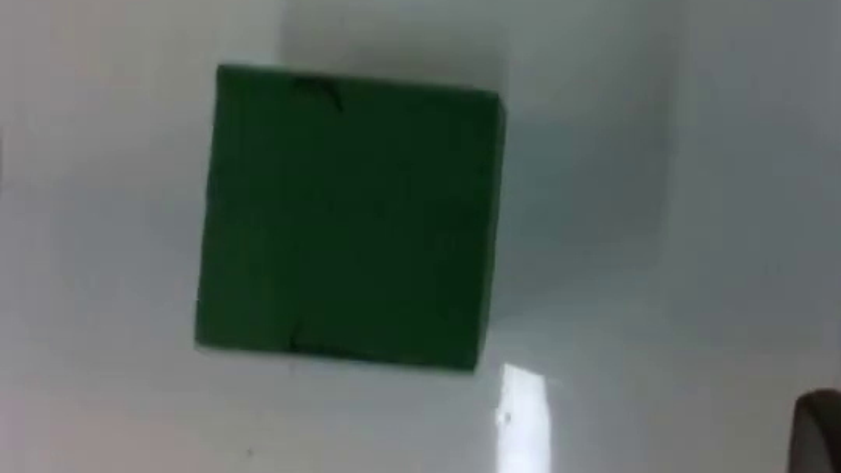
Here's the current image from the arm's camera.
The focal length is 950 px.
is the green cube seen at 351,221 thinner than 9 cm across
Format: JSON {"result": true}
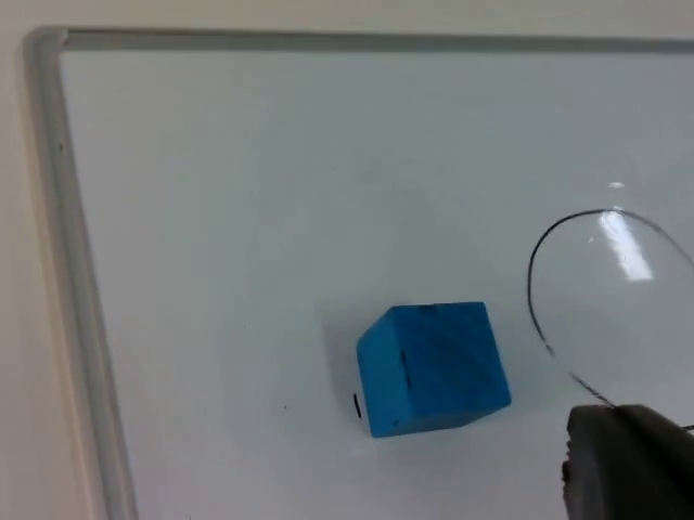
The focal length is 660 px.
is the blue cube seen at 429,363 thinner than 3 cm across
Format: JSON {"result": false}
